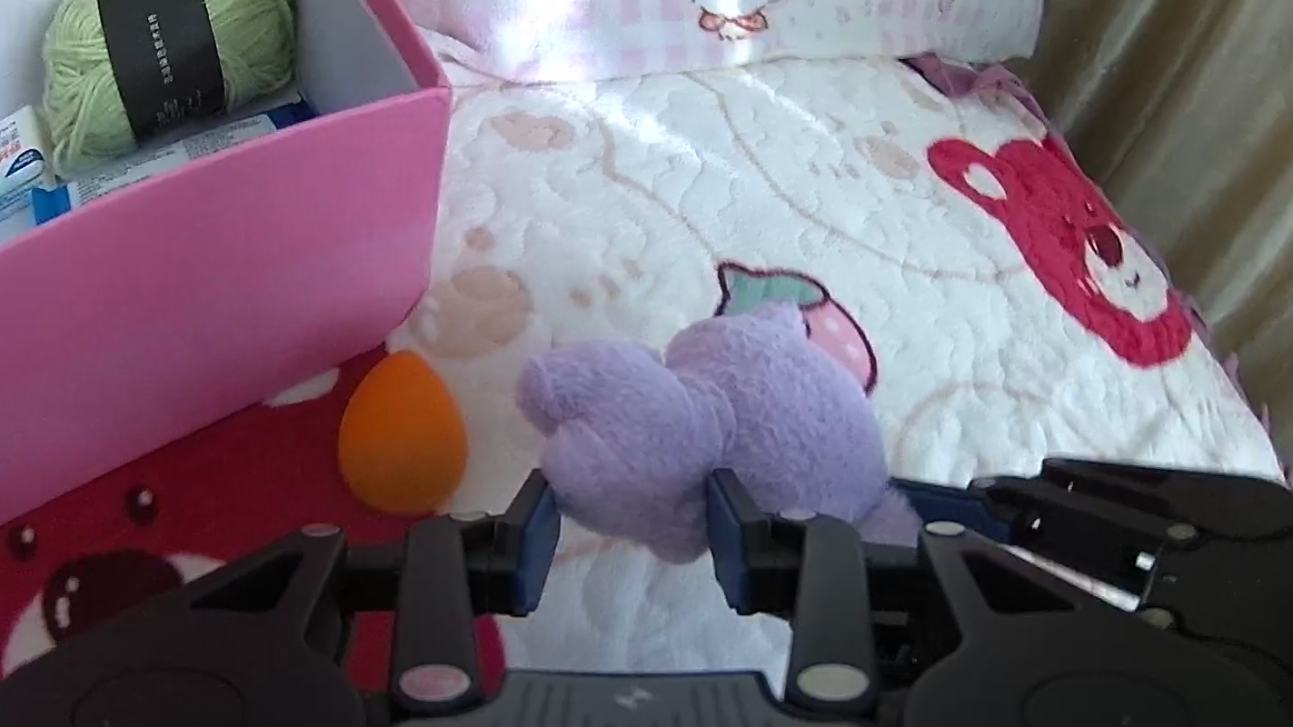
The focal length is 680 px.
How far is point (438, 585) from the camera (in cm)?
8.1
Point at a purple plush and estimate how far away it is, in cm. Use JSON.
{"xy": [746, 396], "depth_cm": 16.1}
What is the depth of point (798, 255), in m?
0.305
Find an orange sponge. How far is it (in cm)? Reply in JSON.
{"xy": [402, 433], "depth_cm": 18.7}
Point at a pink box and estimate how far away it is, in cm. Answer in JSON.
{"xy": [64, 347], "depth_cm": 11.9}
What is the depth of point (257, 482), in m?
0.187
